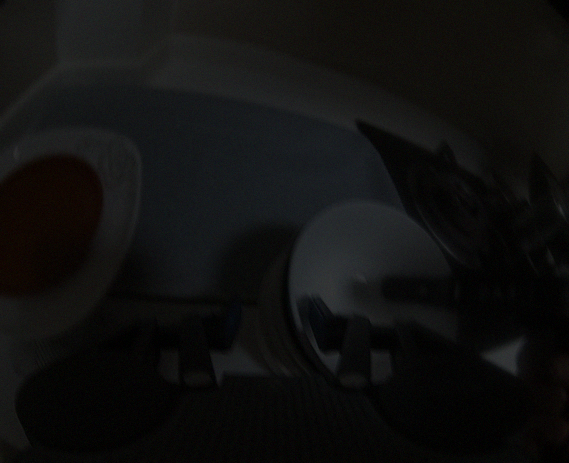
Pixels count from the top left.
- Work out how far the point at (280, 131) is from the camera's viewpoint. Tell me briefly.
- About 325 millimetres from the camera.
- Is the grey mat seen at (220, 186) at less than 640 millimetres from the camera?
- Yes.
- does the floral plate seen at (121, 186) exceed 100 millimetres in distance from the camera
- Yes.
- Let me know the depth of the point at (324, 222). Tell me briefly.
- Looks like 165 millimetres.
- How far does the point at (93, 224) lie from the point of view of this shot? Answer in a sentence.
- Its depth is about 176 millimetres.
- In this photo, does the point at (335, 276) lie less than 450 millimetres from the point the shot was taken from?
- Yes.
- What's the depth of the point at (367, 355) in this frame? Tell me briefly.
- Looks like 73 millimetres.
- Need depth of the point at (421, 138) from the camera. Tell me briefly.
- Roughly 485 millimetres from the viewpoint.
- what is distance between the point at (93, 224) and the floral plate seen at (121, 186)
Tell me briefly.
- ~42 millimetres
